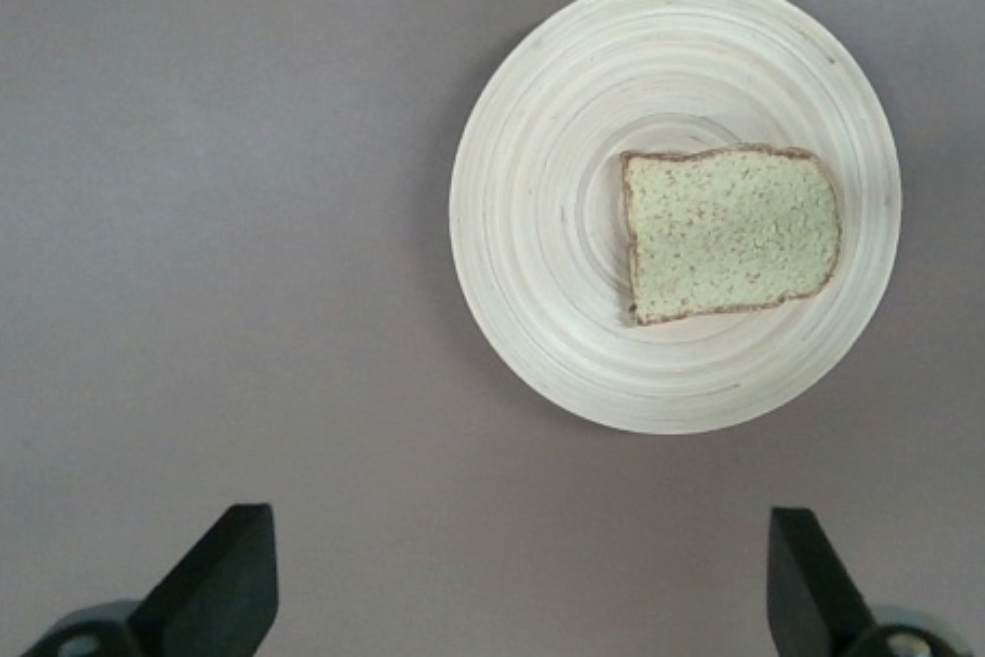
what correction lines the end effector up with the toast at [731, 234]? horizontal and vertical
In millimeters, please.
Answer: 114 right and 31 up
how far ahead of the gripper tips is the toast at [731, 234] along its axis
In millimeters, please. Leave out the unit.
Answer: 401
